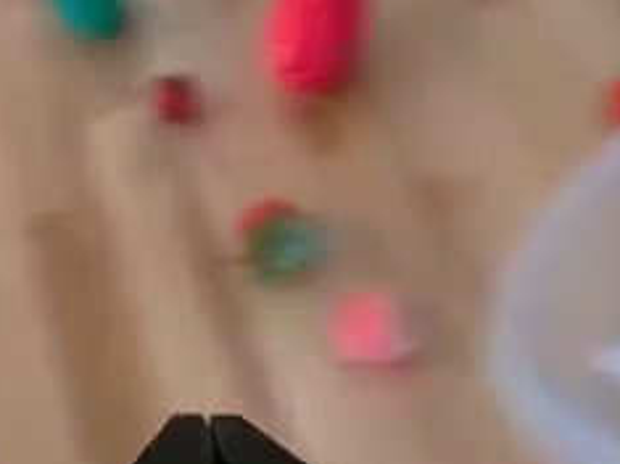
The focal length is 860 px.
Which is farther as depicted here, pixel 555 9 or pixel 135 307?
pixel 555 9

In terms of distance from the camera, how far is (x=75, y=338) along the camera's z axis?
1.127ft

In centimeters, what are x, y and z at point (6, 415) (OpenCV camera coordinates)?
(-12.3, 7.4, 32.8)

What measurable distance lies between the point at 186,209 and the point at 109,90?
8.1 cm

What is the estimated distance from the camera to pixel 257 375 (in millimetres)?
332

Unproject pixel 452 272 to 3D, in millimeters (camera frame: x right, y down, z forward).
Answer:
(54, 17, 351)

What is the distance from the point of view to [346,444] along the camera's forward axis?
31.6 cm

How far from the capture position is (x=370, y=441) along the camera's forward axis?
1.040 ft

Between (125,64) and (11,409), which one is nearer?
(11,409)

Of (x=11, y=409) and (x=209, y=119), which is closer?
(x=11, y=409)

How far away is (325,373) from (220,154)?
0.373 ft

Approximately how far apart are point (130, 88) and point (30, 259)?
9.9 cm

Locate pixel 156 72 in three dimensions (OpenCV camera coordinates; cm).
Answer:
(-7.4, -7.6, 41.2)

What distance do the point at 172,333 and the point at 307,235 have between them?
6.9 cm

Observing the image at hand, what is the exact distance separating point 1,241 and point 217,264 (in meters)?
0.101

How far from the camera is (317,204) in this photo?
0.370 meters

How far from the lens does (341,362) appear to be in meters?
0.333

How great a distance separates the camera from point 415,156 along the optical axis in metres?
0.378

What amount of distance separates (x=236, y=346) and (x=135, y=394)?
44mm

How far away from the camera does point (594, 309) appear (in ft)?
1.113

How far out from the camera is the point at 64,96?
40.9 cm
